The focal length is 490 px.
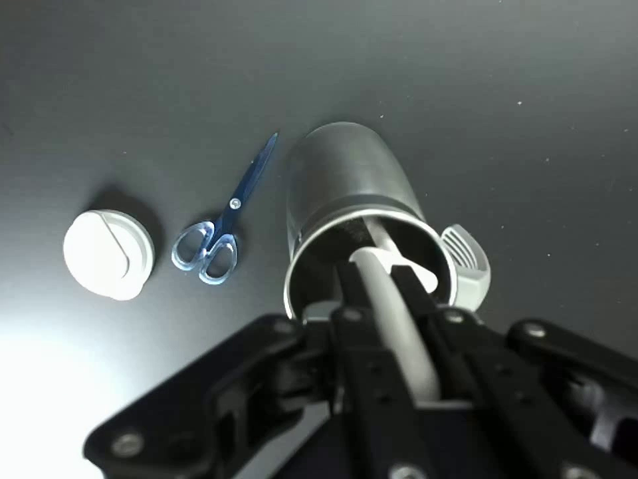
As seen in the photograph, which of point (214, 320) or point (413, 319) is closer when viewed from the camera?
point (413, 319)

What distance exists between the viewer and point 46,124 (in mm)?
435

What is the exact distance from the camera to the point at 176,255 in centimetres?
47.7

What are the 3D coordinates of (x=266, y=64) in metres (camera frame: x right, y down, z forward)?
(-0.047, -0.154, 0.426)

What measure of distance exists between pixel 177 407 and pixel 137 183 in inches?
15.90

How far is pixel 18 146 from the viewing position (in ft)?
1.447

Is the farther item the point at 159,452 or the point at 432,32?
the point at 432,32

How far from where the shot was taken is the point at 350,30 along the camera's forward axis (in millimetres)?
420

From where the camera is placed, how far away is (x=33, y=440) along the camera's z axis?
1.816ft

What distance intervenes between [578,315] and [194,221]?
40.2 centimetres

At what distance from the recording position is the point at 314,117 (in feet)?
1.453

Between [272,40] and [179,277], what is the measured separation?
0.244 m

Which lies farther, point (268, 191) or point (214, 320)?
point (214, 320)

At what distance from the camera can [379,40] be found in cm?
42.4

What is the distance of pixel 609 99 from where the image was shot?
44.8cm

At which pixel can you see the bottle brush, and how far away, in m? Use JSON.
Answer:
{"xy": [401, 332], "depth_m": 0.132}

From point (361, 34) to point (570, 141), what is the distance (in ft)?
0.700

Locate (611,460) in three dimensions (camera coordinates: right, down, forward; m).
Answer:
(0.043, 0.033, 0.075)
